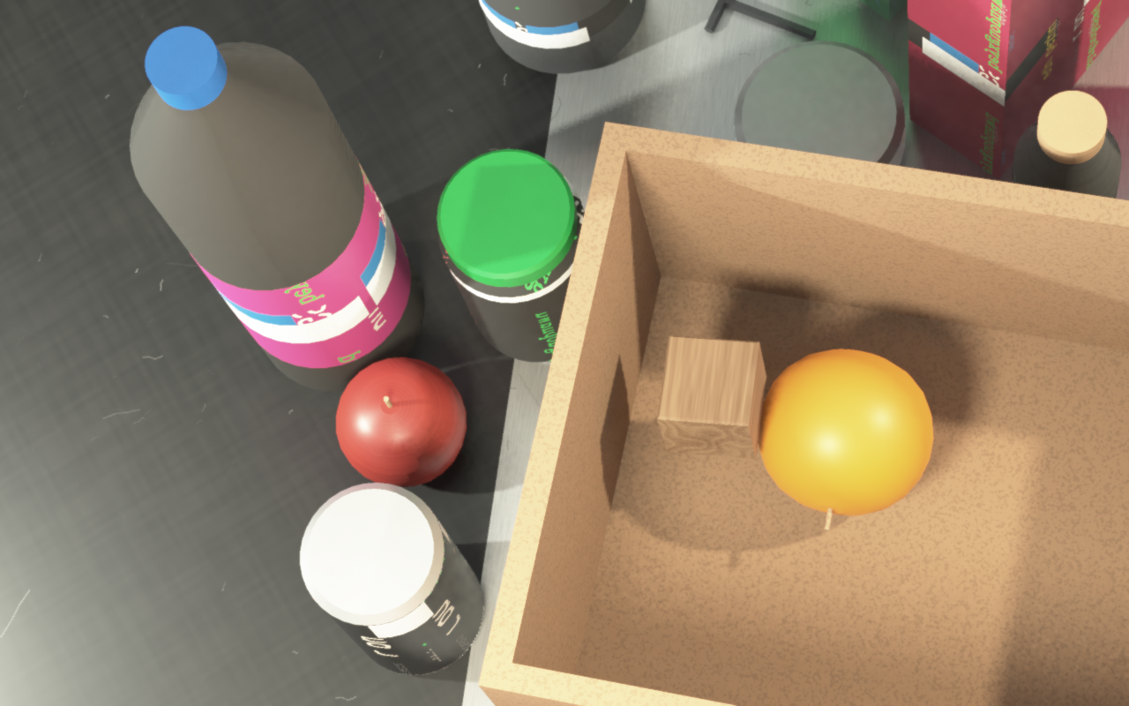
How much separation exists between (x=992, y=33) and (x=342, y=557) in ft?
1.23

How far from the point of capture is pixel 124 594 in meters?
1.34

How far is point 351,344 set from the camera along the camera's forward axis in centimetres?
130.3

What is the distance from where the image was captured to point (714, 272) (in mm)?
1330

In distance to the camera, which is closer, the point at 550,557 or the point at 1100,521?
the point at 550,557

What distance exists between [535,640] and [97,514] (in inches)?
11.48

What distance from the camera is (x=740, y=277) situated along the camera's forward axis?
4.362ft

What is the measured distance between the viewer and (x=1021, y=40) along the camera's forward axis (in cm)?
121.1

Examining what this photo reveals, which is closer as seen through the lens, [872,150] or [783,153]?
[783,153]

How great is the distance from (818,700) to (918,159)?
0.925 feet

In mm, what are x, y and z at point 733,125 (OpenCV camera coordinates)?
(87, -117, 1377)

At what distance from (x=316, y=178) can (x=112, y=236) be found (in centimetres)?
28.9

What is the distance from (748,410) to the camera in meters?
1.23

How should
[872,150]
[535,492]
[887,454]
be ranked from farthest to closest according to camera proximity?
1. [872,150]
2. [887,454]
3. [535,492]

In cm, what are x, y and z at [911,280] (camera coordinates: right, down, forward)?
(16.6, -3.5, 127.9)

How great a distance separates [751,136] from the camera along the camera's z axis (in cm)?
133.6

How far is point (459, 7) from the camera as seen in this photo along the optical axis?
1.42 metres
